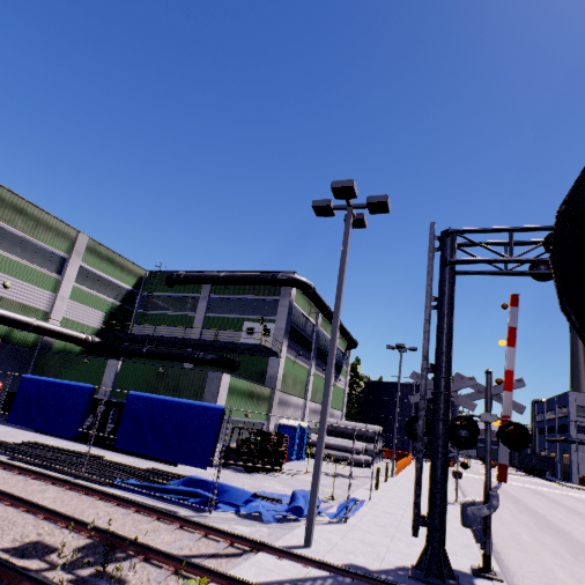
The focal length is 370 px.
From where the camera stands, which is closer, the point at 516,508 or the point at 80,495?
the point at 80,495

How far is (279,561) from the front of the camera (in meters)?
7.73

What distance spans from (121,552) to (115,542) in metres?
0.29

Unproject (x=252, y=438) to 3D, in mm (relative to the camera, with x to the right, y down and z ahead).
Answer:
(-2551, 9447, 23222)

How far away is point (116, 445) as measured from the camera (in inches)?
492

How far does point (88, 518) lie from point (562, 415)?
82216 millimetres

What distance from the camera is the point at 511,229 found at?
995 centimetres

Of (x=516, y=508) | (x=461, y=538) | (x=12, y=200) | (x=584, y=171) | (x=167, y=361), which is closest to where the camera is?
(x=584, y=171)

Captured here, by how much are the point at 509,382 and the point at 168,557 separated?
9477 mm

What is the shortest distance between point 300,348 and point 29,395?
22178mm

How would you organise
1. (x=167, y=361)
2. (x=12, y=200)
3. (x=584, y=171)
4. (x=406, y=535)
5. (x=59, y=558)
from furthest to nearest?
(x=167, y=361)
(x=12, y=200)
(x=406, y=535)
(x=59, y=558)
(x=584, y=171)

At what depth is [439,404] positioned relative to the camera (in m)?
9.21

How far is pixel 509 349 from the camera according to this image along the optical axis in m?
10.5

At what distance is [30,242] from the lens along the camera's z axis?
1077 inches

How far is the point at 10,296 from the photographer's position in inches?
1021

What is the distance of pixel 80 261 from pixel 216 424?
2528 centimetres

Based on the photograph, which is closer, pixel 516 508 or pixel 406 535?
pixel 406 535

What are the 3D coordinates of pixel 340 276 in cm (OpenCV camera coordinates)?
(146, -43, 1124)

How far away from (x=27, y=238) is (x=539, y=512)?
1540 inches

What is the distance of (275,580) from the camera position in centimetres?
676

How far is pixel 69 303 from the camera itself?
30.0 meters

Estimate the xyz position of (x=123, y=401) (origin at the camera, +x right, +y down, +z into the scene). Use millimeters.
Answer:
(-10872, 7087, 23423)

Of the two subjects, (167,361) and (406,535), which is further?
(167,361)
